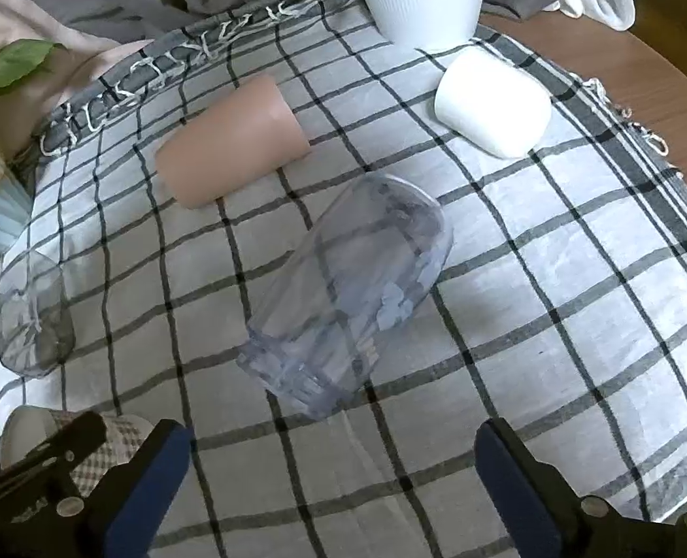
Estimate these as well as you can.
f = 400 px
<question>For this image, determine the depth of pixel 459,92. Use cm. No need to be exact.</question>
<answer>Looks like 24 centimeters.</answer>
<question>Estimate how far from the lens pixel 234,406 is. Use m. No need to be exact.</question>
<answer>About 0.23 meters.</answer>
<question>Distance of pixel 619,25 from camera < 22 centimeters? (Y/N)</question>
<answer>N</answer>
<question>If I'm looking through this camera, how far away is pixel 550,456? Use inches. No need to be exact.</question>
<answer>It's about 7 inches away.</answer>
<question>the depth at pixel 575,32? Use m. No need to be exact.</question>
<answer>0.34 meters from the camera.</answer>
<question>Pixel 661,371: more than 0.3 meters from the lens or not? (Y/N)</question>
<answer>N</answer>
